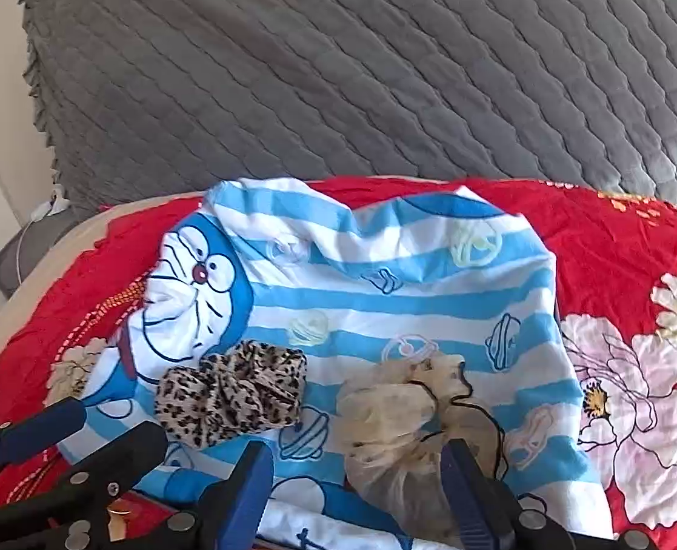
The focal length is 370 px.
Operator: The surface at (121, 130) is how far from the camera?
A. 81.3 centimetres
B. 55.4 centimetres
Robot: B
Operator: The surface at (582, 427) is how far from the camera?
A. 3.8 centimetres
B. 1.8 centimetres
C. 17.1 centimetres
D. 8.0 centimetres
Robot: C
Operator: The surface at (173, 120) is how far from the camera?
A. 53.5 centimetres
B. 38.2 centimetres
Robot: A
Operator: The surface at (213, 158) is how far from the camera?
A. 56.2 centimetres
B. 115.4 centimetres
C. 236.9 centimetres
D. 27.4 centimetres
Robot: A
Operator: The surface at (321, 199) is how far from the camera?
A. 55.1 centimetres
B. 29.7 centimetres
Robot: B
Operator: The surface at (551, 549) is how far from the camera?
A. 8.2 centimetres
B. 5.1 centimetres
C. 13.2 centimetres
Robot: B
